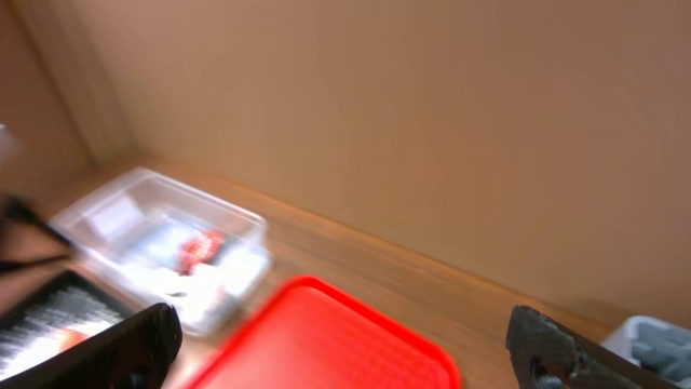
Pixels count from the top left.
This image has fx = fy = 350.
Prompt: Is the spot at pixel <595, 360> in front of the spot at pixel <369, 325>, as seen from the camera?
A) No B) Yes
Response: B)

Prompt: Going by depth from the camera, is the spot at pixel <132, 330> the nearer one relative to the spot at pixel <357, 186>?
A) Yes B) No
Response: A)

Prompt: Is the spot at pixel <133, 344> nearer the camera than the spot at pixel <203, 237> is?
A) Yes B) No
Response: A)

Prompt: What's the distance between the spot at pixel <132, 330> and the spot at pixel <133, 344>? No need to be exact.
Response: 3 millimeters

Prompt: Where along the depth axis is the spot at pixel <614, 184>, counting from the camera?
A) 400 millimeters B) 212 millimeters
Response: A)

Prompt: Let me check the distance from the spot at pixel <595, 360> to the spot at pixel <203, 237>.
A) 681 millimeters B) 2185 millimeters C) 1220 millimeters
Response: A)

